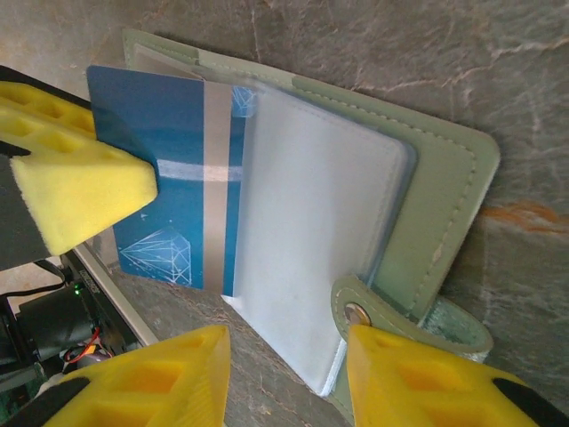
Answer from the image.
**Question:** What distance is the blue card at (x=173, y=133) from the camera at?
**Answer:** about 0.11 m

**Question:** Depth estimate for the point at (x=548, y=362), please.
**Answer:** about 0.07 m

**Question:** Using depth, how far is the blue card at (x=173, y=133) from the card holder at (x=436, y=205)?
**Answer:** about 0.08 m

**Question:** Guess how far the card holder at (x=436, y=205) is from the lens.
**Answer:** about 0.08 m

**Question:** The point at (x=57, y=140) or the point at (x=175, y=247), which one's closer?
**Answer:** the point at (x=57, y=140)

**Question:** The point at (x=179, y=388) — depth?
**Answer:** about 0.06 m

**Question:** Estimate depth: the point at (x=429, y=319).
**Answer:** about 0.09 m

